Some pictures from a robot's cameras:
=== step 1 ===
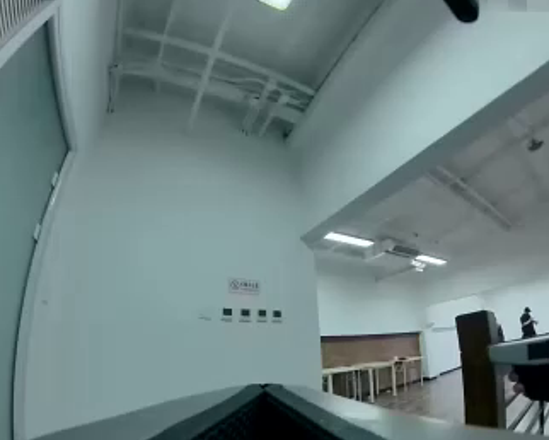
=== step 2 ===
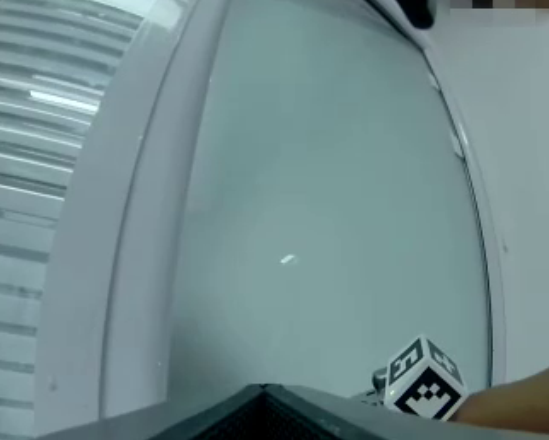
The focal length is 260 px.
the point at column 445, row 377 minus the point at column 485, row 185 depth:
-0.62 meters
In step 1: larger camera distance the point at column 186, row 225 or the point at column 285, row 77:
the point at column 285, row 77
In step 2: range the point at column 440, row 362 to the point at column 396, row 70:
0.81 meters
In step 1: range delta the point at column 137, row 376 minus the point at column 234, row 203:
-0.89 meters
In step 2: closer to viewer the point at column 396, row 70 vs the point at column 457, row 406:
the point at column 457, row 406
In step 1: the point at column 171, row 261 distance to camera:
1.62 meters
